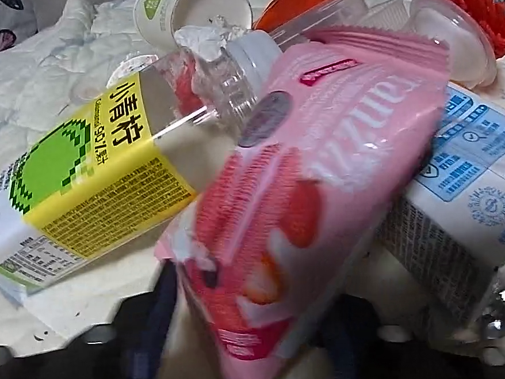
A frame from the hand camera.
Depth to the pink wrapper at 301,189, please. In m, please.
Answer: 0.085
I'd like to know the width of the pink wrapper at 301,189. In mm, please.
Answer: 45
